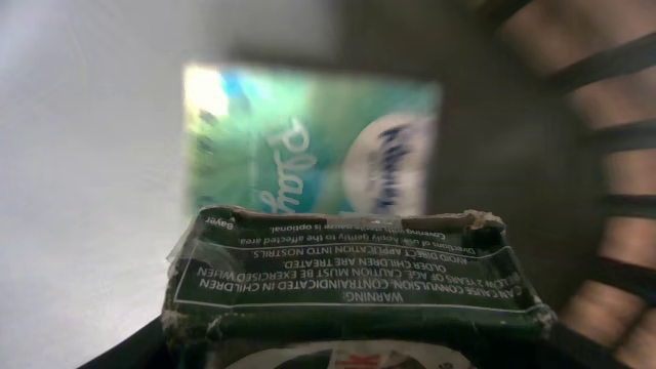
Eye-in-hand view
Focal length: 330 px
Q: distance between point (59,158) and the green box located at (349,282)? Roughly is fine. 11 cm
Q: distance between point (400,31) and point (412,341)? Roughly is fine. 11 cm
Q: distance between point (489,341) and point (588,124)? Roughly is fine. 11 cm
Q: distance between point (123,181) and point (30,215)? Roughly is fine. 3 cm
